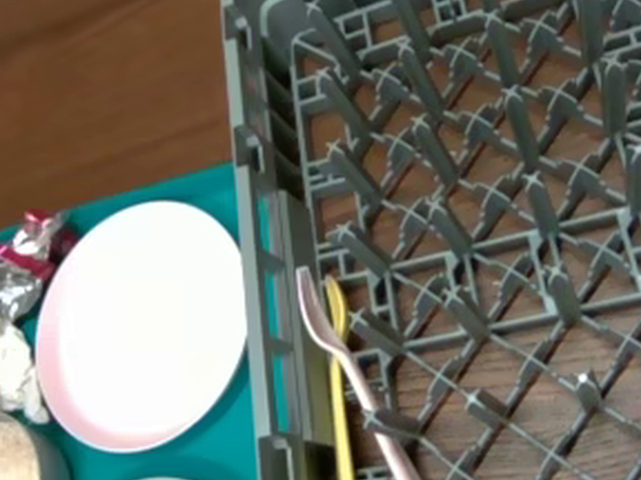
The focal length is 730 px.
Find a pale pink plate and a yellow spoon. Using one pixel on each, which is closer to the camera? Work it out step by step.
Pale pink plate: pixel (141, 334), depth ≈ 54.2 cm
Yellow spoon: pixel (330, 285), depth ≈ 46.8 cm
Compare the depths: 46.8 < 54.2
Answer: yellow spoon
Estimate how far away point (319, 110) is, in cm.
53.7
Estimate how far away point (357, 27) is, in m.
0.55
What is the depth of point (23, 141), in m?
0.67
